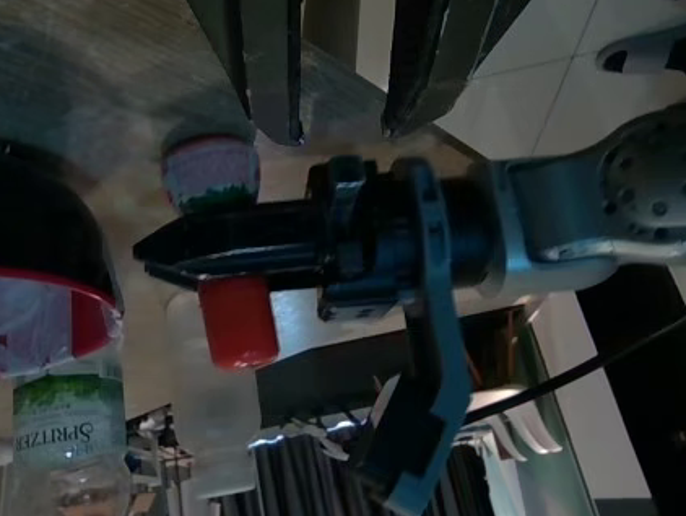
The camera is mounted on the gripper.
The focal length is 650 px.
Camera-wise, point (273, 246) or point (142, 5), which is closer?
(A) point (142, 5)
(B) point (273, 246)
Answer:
(A)
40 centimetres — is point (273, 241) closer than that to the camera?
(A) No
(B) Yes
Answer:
(B)
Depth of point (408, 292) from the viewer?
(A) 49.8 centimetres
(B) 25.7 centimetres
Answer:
(B)
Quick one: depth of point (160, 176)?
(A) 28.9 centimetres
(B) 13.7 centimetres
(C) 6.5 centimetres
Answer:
(A)
